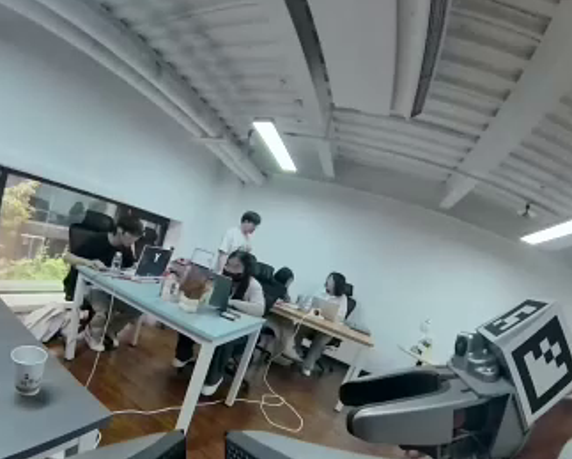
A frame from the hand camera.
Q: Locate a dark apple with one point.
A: There isn't a dark apple in this view.
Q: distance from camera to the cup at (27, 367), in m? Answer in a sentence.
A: It's roughly 0.30 metres from the lens.
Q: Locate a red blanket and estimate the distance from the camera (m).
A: I don't see any red blanket in this image.
